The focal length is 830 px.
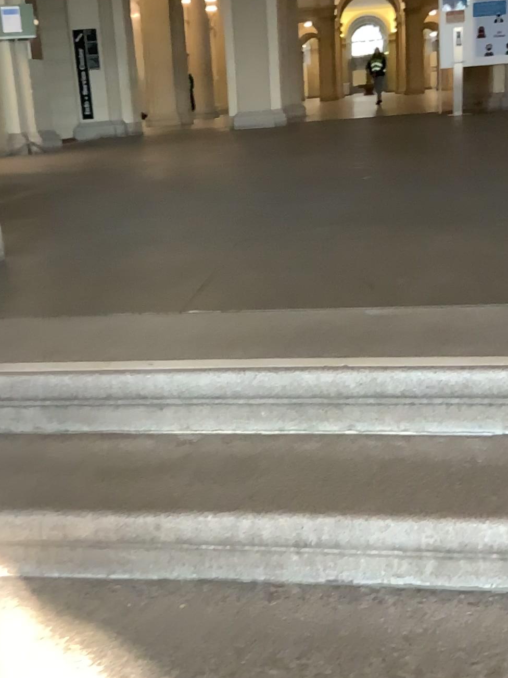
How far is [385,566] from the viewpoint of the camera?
140 centimetres

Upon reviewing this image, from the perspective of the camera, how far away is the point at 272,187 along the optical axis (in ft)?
14.2

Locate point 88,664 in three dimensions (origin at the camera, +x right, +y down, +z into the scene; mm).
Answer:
(-251, 491, 1289)

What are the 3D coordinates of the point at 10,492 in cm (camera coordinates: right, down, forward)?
(-44, 28, 151)

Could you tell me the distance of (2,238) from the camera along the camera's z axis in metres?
3.35

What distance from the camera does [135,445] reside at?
168 centimetres

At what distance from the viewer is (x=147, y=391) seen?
5.60 ft

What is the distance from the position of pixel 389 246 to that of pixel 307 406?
3.86 feet

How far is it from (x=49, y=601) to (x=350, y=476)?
0.56 m

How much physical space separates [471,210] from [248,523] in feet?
7.47

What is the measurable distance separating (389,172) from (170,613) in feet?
12.1

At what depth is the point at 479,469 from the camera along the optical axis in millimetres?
1511

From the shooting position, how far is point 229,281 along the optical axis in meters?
2.35

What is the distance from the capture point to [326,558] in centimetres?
142

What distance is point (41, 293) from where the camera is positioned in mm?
2383

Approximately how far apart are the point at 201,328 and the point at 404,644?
2.76 feet

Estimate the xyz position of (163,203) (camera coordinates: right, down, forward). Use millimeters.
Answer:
(-447, -665, 4039)

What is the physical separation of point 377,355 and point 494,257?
0.97 m
